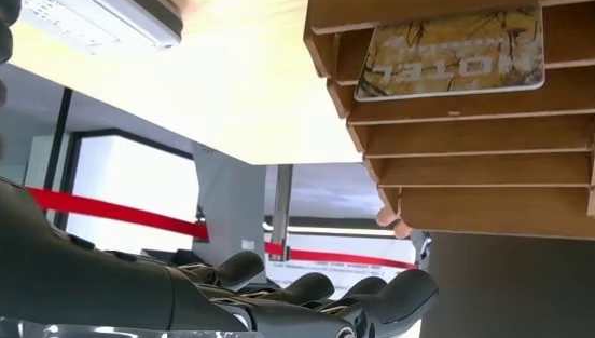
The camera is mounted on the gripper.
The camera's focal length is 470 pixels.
Tell me: pixel (345, 76) or the room key card printed HOTEL seen at (455, 54), which is nearer the camera?
The room key card printed HOTEL seen at (455, 54)
how far apart pixel (436, 52) and the room key card printed HOTEL seen at (455, 54)
0.006 m
distance from camera to pixel (497, 133)?
0.197 m
Estimate depth: pixel (436, 52).
0.142 m
